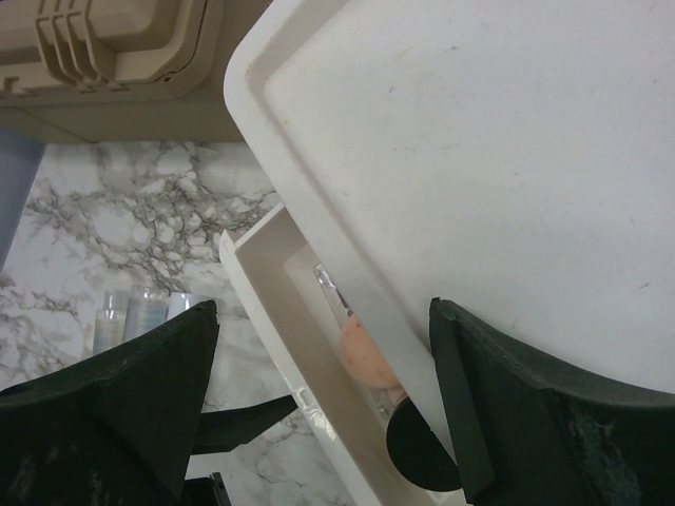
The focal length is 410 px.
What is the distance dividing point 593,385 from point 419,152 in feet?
0.376

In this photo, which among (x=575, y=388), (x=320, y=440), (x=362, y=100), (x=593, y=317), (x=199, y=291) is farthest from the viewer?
(x=199, y=291)

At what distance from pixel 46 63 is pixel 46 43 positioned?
1.5cm

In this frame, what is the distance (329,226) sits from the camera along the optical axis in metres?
0.165

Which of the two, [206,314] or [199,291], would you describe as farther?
[199,291]

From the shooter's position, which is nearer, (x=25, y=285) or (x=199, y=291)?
(x=199, y=291)

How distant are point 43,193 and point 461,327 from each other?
713 millimetres

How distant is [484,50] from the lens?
16.3 cm

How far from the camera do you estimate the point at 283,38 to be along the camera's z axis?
0.624 ft

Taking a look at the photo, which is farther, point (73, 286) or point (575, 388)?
point (73, 286)

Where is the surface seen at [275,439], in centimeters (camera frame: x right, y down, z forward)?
(-6.6, 18.7, 42.0)

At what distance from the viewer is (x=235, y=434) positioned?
276 mm

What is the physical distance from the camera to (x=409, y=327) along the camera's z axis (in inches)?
6.00

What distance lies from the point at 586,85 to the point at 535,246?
6.1cm

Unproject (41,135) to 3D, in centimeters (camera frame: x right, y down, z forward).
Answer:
(-42.4, -17.1, 57.8)

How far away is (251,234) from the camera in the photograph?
0.959 ft

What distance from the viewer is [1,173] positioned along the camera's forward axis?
0.643m

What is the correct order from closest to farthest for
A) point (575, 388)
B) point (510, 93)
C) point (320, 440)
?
1. point (575, 388)
2. point (510, 93)
3. point (320, 440)

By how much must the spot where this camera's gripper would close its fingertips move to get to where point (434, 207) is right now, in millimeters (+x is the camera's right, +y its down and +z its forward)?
(42, -38, 10)

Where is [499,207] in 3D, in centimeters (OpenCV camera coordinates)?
(5.8, -1.8, 15.0)

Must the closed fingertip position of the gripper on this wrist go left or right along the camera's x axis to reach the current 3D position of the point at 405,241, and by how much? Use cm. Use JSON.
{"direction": "right", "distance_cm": 3.1}

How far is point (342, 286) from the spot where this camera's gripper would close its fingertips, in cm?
1.4

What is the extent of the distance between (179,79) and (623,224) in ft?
1.045

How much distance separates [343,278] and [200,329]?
5.6cm

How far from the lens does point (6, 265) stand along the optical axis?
0.622 meters

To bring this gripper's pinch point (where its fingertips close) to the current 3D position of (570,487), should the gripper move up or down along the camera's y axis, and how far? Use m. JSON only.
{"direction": "down", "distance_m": 0.017}

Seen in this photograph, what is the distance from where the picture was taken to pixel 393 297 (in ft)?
0.514
